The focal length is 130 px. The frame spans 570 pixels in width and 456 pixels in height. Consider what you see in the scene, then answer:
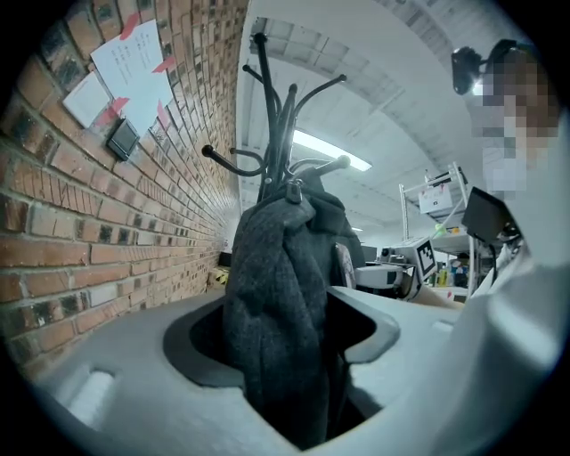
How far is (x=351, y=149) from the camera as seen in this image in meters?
1.84

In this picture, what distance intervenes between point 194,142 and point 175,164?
0.20m

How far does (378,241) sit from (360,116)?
454.8 cm

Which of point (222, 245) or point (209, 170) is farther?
point (222, 245)

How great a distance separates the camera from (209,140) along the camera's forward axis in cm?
75.4

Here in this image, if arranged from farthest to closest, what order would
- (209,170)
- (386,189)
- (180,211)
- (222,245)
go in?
(386,189)
(222,245)
(209,170)
(180,211)

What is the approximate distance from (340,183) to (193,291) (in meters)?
3.26

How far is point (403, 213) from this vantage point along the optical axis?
1.03 meters

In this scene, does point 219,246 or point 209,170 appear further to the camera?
point 219,246

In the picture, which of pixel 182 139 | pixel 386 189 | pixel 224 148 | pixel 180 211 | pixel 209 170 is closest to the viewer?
pixel 182 139

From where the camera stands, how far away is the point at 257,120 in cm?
158.1

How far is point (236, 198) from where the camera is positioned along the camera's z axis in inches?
111.41

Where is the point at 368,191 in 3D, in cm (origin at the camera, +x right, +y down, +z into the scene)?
(204.9, -86.4, 296.2)

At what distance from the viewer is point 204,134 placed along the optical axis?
0.65m

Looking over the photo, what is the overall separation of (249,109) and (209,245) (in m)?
1.79

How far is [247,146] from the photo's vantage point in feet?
6.99

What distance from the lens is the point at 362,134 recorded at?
1514 mm

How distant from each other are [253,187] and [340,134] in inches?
105.99

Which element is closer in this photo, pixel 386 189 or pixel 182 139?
pixel 182 139

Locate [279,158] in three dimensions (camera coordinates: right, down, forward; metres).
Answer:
(-0.011, -0.123, 0.225)

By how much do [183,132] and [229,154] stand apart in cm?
98.8

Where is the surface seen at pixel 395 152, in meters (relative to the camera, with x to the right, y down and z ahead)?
(1.744, -1.171, 1.605)

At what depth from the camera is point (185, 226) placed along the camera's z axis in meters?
0.74
